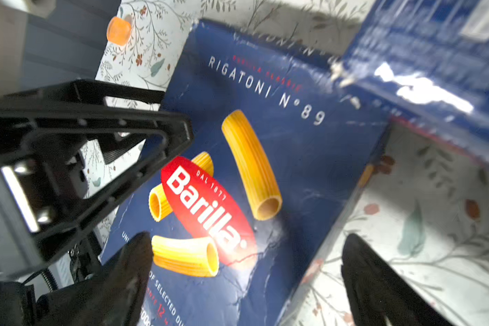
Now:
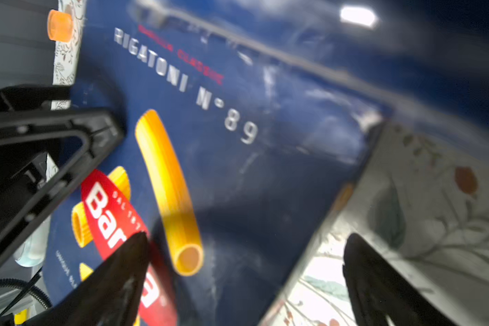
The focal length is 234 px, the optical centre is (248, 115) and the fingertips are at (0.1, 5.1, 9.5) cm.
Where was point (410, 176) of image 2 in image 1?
[432, 202]
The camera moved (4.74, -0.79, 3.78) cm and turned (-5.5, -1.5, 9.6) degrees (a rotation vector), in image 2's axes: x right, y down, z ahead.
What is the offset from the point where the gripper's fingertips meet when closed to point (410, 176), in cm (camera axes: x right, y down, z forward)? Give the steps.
Match in image 1: (432, 202)
Lens distortion: small
Without the rotation = (432, 202) rotated by (5.5, 1.5, -9.6) degrees = (448, 147)
Shift in x = 448 - 410 = 38 px
Pixels from centre = 448 - 248 = 200 px
Depth = (focal length × move right - pixels from centre × move ahead) / shift = (234 × 4.74 - 200 × 3.78) / 38 = (1109.16 - 756) / 38 = 353.16 / 38 = 9.3 cm
Right of the camera = (x - centre x) × depth / focal length = (410 - 248) × 9.3 / 234 = 6.4 cm
Down from the camera = (y - centre y) × depth / focal length = (176 - 115) × 9.3 / 234 = 2.4 cm
From the fingertips = (right, down, depth) - fingertips = (6.4, 2.4, 9.3) - (0.1, 5.1, 9.5) = (6.3, -2.7, -0.2) cm
Between the fingers? no
